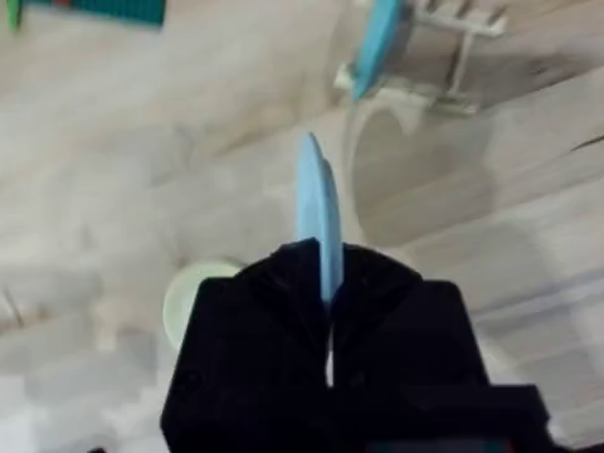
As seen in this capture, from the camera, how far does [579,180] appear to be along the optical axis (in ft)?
1.304

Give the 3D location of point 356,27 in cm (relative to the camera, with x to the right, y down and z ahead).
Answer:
(4.9, -17.9, 40.9)

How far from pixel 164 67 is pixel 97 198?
149 mm

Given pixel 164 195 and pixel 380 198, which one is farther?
pixel 164 195

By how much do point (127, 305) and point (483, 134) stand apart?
0.392 m

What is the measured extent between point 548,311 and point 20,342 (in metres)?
0.548

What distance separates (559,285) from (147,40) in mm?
448

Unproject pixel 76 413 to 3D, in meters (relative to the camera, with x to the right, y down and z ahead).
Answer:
(-0.249, 0.206, 0.523)

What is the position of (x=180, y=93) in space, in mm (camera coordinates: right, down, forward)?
(-116, -128, 446)

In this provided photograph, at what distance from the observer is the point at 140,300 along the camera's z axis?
0.488 m

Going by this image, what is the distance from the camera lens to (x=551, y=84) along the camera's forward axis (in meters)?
0.389

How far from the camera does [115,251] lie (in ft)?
1.587

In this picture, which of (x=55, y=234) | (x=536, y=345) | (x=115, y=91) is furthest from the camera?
(x=55, y=234)

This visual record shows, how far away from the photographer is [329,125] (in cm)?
42.7

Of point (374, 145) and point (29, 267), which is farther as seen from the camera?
point (29, 267)

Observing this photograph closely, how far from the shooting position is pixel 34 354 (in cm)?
51.9

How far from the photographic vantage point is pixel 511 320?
0.427m

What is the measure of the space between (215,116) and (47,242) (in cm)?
22.7

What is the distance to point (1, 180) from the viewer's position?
0.492m

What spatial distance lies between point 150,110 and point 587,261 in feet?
1.423

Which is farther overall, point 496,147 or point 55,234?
point 55,234

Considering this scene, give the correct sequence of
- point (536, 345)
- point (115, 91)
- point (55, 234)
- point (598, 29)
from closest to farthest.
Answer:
point (598, 29) < point (536, 345) < point (115, 91) < point (55, 234)

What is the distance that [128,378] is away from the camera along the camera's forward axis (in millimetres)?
504
